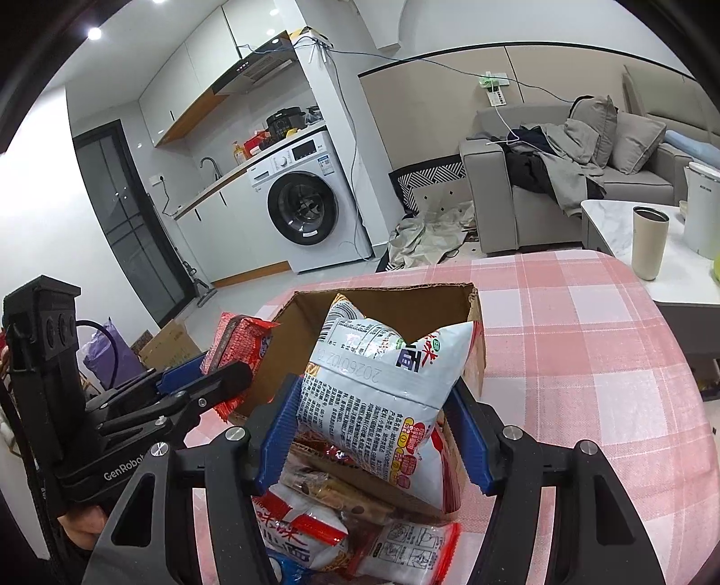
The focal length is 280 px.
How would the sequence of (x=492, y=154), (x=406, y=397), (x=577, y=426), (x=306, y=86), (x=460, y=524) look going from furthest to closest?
1. (x=306, y=86)
2. (x=492, y=154)
3. (x=577, y=426)
4. (x=460, y=524)
5. (x=406, y=397)

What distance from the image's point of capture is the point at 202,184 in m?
2.320

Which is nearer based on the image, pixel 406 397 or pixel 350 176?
pixel 406 397

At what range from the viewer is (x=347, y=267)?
1.797 metres

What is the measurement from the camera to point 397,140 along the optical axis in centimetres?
171.8

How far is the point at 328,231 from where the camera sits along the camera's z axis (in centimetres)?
164.7

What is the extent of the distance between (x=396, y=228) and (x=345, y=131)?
2.338 feet

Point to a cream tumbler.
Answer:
(649, 241)

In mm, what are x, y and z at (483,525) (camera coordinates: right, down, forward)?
(79, 153, 142)

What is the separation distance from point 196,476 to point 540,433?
0.766 feet

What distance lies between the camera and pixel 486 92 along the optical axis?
4.174ft

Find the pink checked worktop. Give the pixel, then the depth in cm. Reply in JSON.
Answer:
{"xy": [585, 360], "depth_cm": 21.3}

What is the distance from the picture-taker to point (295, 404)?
10.0 centimetres

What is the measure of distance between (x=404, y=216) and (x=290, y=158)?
35.44 inches

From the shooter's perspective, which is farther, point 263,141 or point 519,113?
point 263,141

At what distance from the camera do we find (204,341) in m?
1.701

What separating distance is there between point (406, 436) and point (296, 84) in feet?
7.923

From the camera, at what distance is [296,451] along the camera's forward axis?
13.9 cm

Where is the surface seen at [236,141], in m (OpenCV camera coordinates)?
(-1.250, -1.562, 1.950)

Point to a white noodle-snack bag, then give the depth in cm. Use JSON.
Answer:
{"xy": [383, 383], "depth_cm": 9.0}
